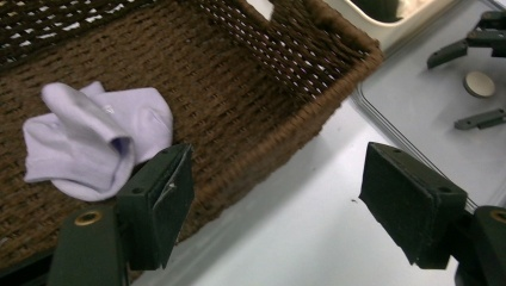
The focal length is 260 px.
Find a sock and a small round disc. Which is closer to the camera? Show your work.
Sock: pixel (90, 135), depth ≈ 20.0 cm
Small round disc: pixel (479, 85), depth ≈ 31.0 cm
Comparison: 20.0 < 31.0
Closer to the camera: sock
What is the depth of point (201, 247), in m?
0.22
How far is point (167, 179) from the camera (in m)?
0.08
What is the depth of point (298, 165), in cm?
25.4
